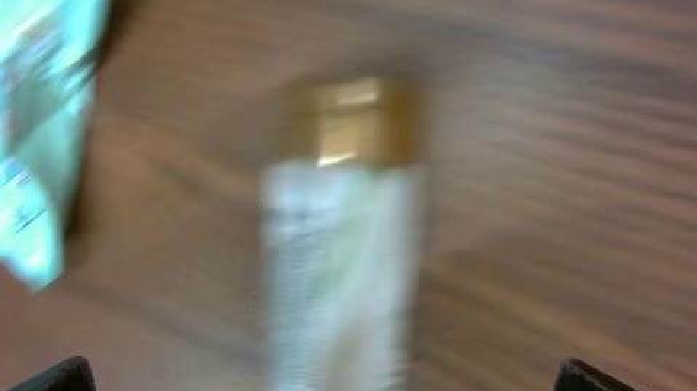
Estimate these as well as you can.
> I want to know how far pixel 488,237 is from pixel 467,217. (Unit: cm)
About 1.1cm
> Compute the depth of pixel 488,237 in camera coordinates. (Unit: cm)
About 19.0cm
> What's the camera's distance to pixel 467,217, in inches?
About 7.5in
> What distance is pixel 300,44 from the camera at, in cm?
About 18.7cm
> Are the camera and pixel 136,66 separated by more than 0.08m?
Yes
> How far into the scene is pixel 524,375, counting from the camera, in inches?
About 7.7in
